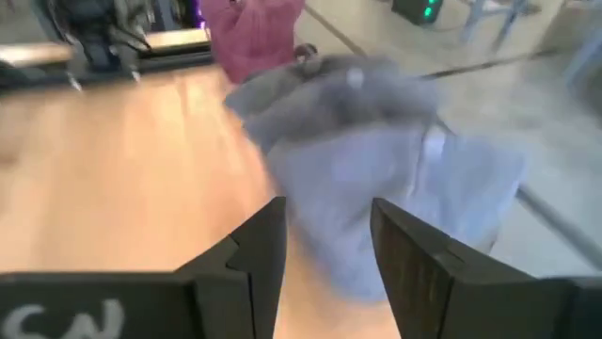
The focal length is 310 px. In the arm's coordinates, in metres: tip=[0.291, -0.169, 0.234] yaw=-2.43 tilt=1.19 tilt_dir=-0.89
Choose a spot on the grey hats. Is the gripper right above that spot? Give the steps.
Grey hats: pixel (366, 161)
Spot straight below the gripper: below the image
Gap right in the image ~ 0.037 m
Gap up in the image ~ 0.086 m
Image right, in the arm's axes = (cos(yaw), sin(yaw)) = (cos(-2.43), sin(-2.43)) = (-0.757, -0.653)
Image up, in the arm's axes = (-sin(yaw), cos(yaw)) = (0.653, -0.757)
Move = gap right * image right + gap up * image up = 0.037 * (-0.757, -0.653) + 0.086 * (0.653, -0.757) = (0.028, -0.089) m
New position = tip + move = (0.291, -0.169) + (0.028, -0.089) = (0.319, -0.258) m
Distance to move = sqrt(0.028**2 + (-0.089)**2) = 0.093 m
Lined up (within 0.02 m)? 0.093 >= 0.02, so no
